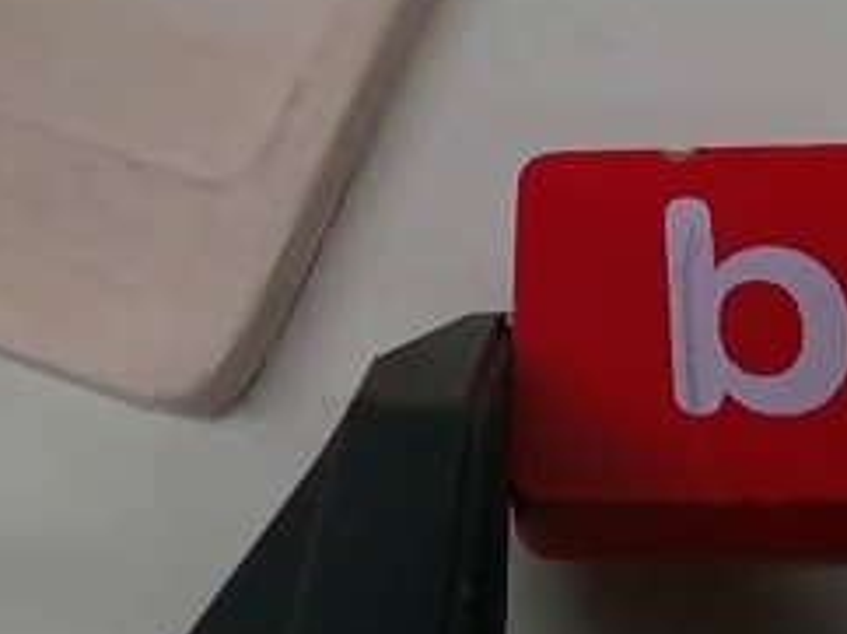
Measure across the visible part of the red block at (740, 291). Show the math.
Real size: about 3.0 cm
Edge pixels: (740, 148), (740, 555)
Size in pixels = 555 - 148 = 407 px
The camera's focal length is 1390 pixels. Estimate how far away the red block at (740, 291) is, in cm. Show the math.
Distance = focal length * real size / size in pixels = 1390 * 3.0 / 407 = 10.2 cm
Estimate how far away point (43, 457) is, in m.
0.126
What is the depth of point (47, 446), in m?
0.126
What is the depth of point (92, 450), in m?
0.126
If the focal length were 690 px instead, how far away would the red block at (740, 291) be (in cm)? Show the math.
Distance = focal length * real size / size in pixels = 690 * 3.0 / 407 = 5.1 cm
